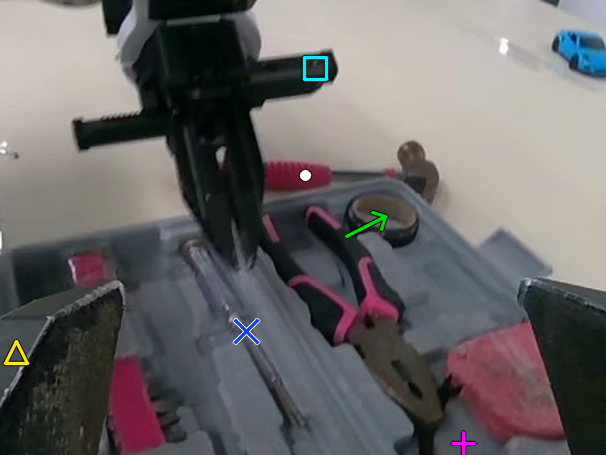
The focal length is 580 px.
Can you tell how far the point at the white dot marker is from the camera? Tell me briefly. Around 38.7 centimetres.
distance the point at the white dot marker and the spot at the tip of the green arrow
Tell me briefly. Estimated: 6.2 centimetres.
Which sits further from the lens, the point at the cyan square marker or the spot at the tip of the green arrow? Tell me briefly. the spot at the tip of the green arrow
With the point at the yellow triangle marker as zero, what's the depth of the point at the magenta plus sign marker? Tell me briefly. Approximately 16.8 centimetres.
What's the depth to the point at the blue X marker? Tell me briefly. Estimated at 26.6 centimetres.
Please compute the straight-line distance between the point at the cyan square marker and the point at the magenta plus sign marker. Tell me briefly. roughly 16.7 centimetres
